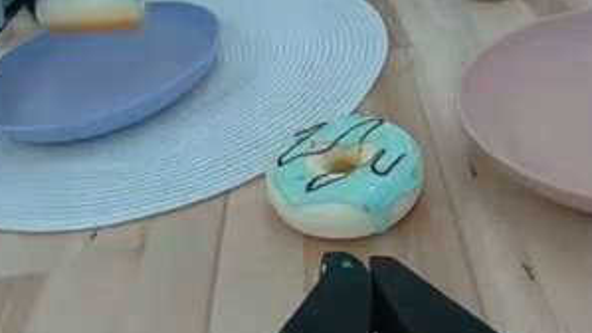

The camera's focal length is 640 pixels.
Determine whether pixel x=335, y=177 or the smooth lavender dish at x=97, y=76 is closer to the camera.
Pixel x=335, y=177.

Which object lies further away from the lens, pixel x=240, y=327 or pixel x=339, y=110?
Pixel x=339, y=110.

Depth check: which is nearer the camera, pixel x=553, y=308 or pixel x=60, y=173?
Pixel x=553, y=308.

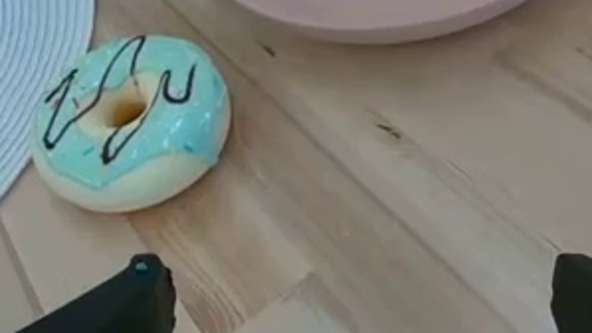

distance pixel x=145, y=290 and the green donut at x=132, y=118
Approximately 18.1 centimetres.

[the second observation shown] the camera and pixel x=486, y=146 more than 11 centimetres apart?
Yes.

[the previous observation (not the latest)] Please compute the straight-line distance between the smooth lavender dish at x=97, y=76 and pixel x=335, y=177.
Approximately 27.5 centimetres.

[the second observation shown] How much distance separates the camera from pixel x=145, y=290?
Approximately 9.1 centimetres.

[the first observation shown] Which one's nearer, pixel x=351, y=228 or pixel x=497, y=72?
Pixel x=351, y=228.

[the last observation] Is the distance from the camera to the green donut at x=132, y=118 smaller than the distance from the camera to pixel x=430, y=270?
No.

